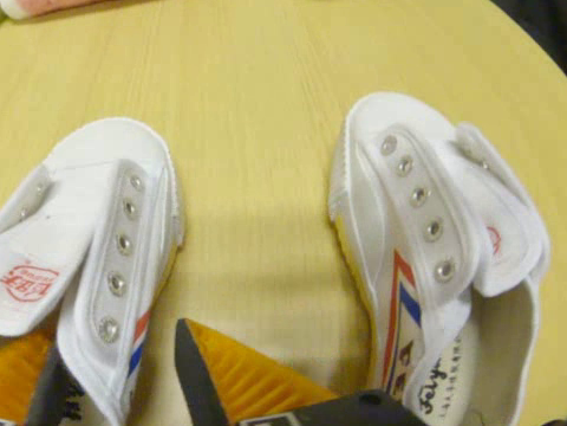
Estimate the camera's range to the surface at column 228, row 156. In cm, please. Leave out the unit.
22.9
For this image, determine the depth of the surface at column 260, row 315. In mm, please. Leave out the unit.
177
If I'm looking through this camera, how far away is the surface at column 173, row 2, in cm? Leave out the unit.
34.7
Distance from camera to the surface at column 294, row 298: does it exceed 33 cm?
nope
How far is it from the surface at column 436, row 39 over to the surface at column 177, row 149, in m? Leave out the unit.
0.293
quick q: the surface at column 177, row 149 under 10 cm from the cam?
nope
